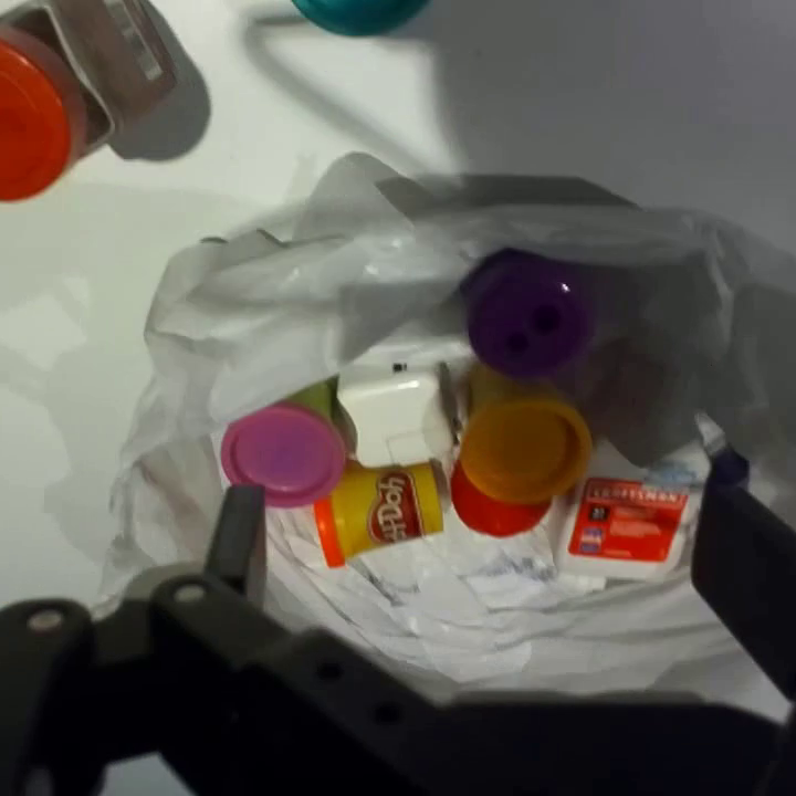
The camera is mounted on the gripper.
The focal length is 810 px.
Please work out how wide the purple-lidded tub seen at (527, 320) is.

Looks like 4.3cm.

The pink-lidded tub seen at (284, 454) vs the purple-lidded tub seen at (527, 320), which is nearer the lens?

The purple-lidded tub is nearer.

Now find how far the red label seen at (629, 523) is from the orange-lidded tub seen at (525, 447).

It's about 7.4cm.

